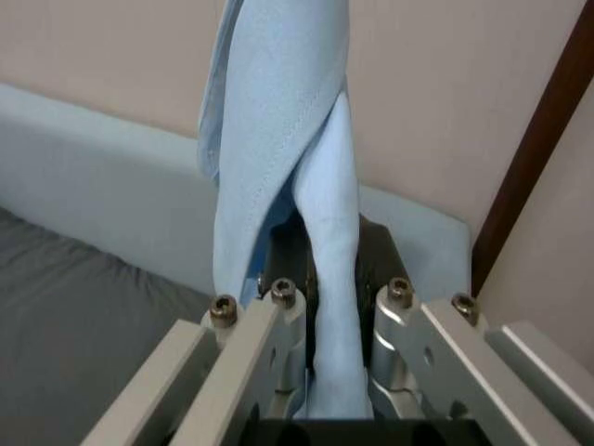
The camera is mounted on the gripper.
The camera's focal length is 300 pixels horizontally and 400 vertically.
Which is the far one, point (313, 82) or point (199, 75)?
point (199, 75)
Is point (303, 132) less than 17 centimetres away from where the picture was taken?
yes
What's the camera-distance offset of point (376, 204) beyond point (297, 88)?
about 63.6 centimetres
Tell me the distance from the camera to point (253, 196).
about 12.9 centimetres
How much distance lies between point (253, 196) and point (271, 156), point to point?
about 1.5 centimetres
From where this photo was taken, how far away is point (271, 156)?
about 12.3 centimetres
